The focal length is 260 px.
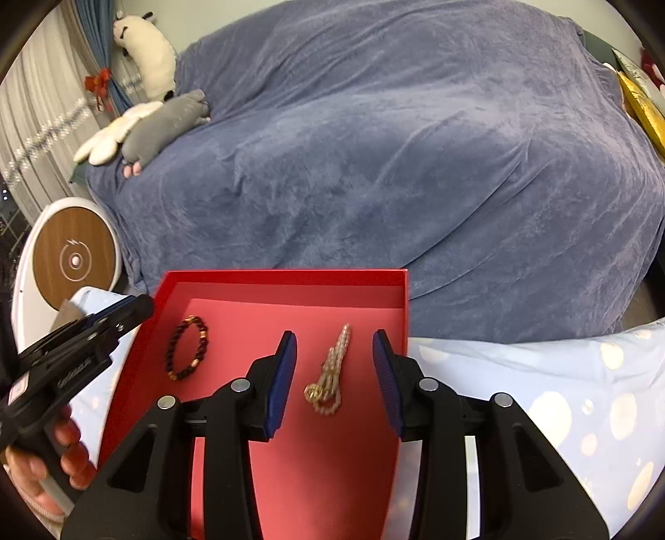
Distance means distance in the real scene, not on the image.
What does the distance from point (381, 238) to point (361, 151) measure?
201 mm

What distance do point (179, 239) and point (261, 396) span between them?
88.7cm

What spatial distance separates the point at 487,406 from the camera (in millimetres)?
67

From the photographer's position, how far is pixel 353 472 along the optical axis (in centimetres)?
13.1

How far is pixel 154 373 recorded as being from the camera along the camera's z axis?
20.0 cm

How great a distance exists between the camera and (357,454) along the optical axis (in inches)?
5.49

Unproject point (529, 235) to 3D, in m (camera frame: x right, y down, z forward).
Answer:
(0.450, -0.078, 0.456)

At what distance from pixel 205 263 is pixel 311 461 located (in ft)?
2.72

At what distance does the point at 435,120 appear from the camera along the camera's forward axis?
444 mm

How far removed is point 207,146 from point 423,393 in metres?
0.80

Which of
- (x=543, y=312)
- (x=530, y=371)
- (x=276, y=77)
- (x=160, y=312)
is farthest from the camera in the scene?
(x=276, y=77)

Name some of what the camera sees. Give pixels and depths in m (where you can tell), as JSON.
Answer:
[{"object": "pale pink bead bracelet", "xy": [330, 381]}, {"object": "dark bead bracelet", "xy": [189, 353]}, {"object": "red open box", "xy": [282, 276], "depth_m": 0.199}]

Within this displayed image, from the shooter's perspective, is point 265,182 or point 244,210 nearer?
point 265,182

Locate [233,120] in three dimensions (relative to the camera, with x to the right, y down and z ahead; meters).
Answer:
(-0.354, -0.531, 0.751)

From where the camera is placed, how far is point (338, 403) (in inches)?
6.48

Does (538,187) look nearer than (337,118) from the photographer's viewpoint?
Yes

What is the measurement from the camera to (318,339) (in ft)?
0.67

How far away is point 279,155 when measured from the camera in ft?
1.76
